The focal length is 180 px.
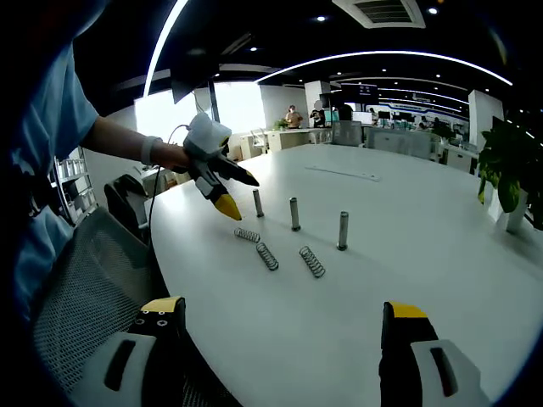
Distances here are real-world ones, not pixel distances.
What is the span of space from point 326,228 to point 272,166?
49.0 centimetres

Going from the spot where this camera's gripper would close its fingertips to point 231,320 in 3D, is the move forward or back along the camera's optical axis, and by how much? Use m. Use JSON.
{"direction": "forward", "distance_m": 0.047}

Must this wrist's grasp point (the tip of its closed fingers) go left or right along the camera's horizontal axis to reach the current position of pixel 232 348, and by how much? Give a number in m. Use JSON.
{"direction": "left", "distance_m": 0.051}

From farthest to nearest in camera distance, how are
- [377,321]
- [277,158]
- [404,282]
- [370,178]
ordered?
1. [277,158]
2. [370,178]
3. [404,282]
4. [377,321]

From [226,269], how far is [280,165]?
561mm

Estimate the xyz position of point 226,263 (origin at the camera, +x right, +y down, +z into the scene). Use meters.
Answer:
(-0.079, 0.073, 0.260)

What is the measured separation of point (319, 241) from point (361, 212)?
0.124 metres

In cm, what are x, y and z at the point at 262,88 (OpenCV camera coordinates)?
(-45.7, -359.9, 419.0)

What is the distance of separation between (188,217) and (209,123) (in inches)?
9.81

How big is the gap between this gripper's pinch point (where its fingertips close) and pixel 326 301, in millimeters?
84

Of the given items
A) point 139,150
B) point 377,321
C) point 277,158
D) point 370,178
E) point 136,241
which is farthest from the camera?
point 277,158

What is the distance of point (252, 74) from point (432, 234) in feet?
17.550

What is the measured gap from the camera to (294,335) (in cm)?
15.2

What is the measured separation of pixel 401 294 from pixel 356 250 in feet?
0.322

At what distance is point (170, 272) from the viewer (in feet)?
0.811

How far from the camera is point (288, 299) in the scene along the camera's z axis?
0.193 meters

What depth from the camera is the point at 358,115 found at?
2.477 meters

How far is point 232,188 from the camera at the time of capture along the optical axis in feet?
1.808

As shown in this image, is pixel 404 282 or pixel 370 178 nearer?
pixel 404 282

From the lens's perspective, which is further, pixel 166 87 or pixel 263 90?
pixel 263 90

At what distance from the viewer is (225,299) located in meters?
0.200

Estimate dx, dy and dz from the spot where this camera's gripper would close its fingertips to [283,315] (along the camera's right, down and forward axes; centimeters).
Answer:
(0.2, 4.8, 4.9)

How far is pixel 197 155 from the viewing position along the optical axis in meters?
0.281

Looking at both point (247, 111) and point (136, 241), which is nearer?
point (136, 241)

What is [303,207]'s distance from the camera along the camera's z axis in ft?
1.264

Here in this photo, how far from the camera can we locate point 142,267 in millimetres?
256

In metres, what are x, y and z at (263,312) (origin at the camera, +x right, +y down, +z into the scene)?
(-0.017, 0.109, 0.181)
